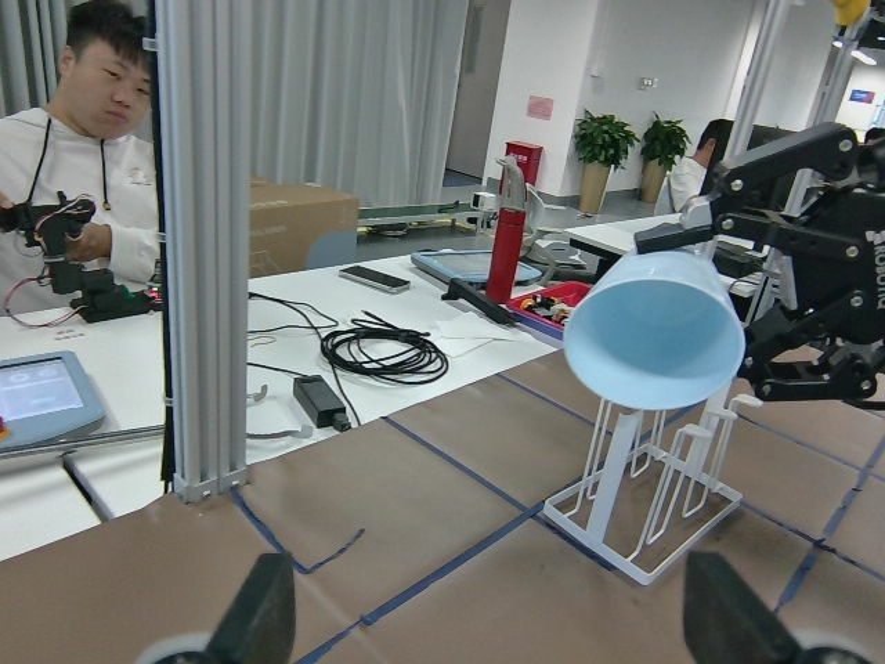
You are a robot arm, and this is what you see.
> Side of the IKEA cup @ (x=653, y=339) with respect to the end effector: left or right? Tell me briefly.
With the gripper as reference, the IKEA cup @ (x=653, y=339) sits to the right.
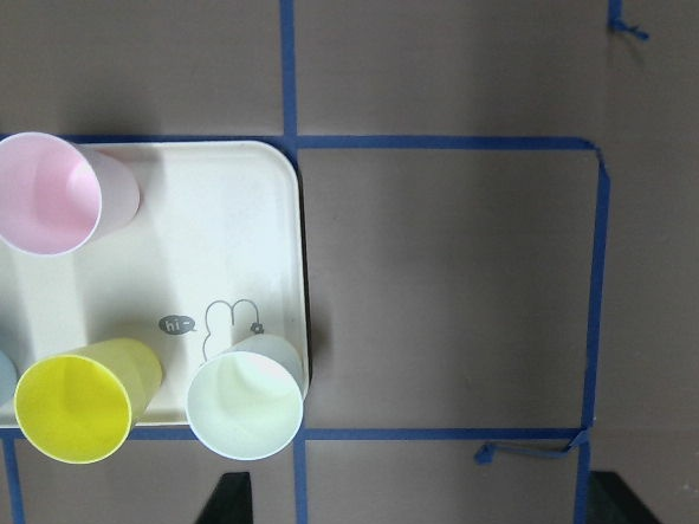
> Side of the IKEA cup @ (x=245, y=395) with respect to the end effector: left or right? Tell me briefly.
With the gripper as reference, the IKEA cup @ (x=245, y=395) sits to the left.
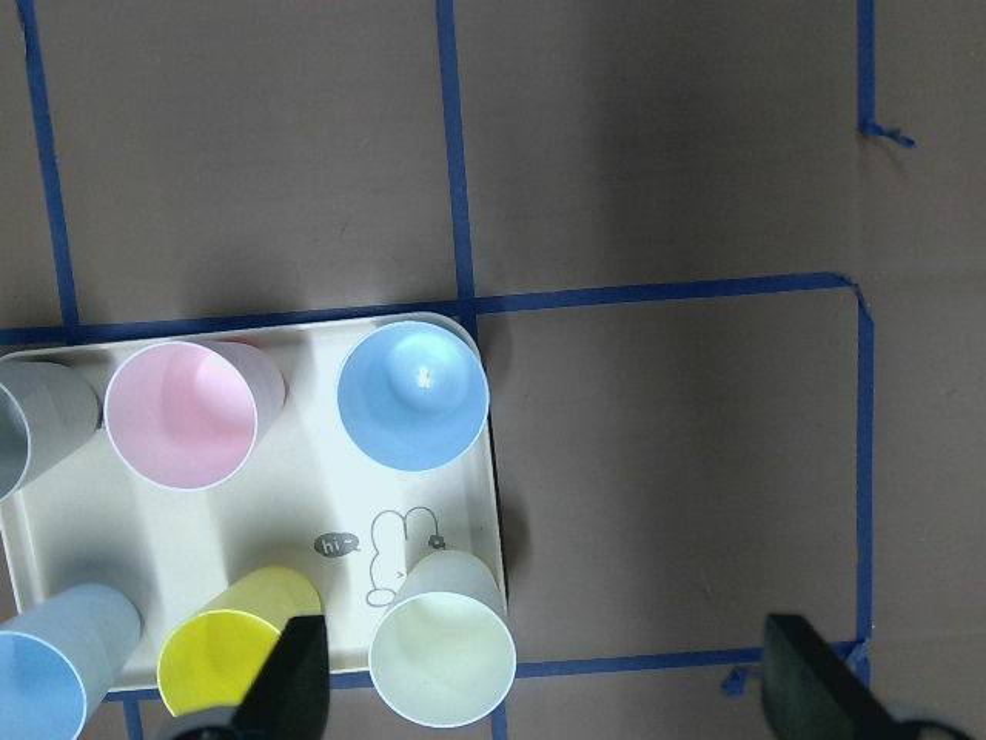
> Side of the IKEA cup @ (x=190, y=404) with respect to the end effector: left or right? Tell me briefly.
With the gripper as reference, the IKEA cup @ (x=190, y=404) sits to the left.
